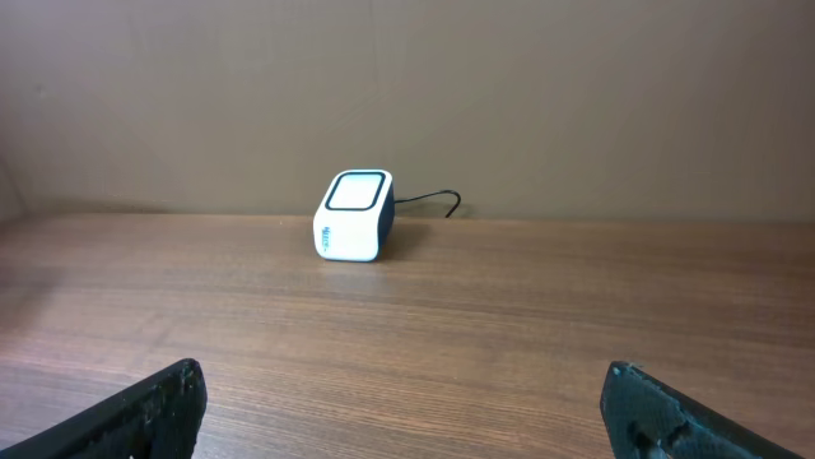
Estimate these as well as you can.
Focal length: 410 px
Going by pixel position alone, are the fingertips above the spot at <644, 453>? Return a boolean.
True.
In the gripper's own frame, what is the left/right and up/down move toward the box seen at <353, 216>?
The sideways and vertical offset from the gripper's axis to the box seen at <353, 216> is 6.6 centimetres left and 13.3 centimetres down.
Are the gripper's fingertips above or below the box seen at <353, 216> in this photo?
In the photo, the gripper's fingertips are below the box seen at <353, 216>.
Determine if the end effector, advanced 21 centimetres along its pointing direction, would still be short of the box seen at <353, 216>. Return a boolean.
true
